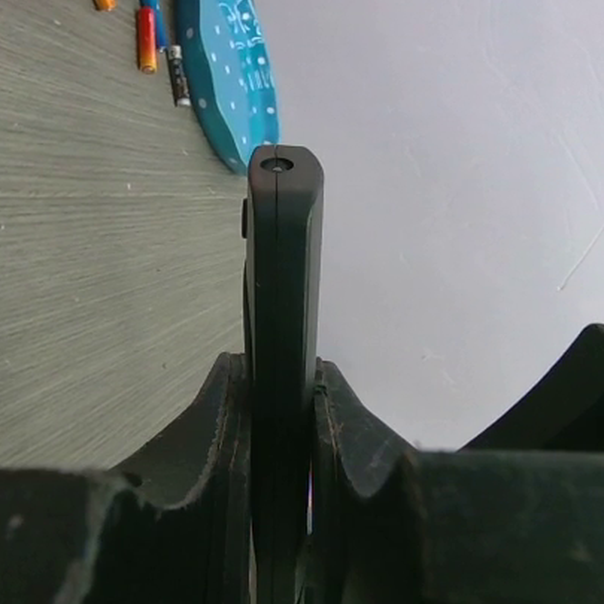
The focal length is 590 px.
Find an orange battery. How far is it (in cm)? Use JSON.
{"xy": [146, 15], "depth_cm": 37.5}
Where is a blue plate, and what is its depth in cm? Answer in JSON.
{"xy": [219, 29], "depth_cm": 51.7}
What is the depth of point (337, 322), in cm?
75.9
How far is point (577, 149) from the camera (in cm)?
67.4
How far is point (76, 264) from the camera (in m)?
0.283
